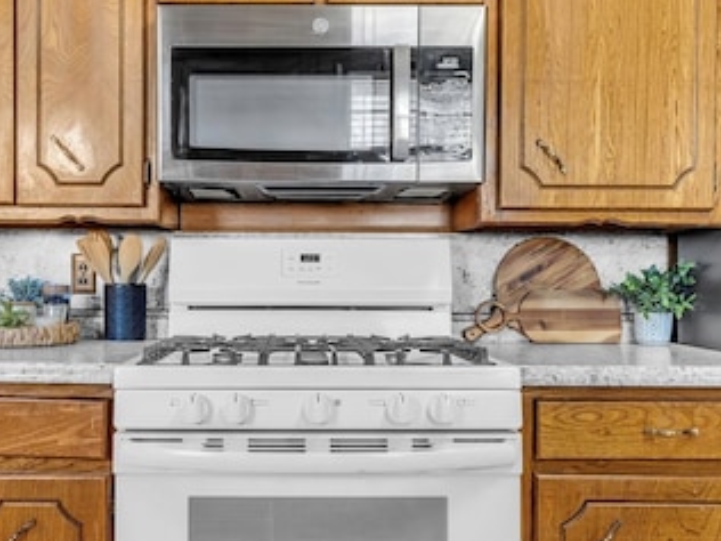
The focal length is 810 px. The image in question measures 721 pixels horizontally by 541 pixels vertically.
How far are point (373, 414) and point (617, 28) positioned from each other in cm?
115

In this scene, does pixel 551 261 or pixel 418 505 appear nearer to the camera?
pixel 418 505

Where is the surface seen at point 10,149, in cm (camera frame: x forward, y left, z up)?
(195, 87, 30)

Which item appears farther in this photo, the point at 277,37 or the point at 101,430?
the point at 277,37

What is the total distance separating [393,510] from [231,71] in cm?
109

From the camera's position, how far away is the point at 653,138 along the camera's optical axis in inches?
81.1

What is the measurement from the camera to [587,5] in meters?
2.06

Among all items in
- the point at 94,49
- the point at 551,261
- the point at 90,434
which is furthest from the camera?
the point at 551,261

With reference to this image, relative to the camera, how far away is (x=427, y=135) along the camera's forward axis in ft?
6.58

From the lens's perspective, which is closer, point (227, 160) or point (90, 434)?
point (90, 434)

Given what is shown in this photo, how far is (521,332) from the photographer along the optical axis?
2279 millimetres

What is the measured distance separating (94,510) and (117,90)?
3.28 feet

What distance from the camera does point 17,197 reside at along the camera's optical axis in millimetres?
1959

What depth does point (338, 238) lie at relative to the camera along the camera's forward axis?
2.21m

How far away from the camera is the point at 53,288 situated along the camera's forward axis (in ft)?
7.19

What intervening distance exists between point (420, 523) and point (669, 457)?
53 cm

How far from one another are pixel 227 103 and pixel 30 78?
49cm

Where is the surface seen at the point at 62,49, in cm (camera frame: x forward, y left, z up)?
(195, 73, 55)

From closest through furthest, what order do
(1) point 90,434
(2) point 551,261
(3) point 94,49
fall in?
(1) point 90,434
(3) point 94,49
(2) point 551,261

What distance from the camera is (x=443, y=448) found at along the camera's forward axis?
5.37ft

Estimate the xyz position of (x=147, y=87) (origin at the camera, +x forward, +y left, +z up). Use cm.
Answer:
(198, 53, 45)

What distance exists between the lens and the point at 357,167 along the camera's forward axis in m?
2.00

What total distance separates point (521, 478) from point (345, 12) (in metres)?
1.15
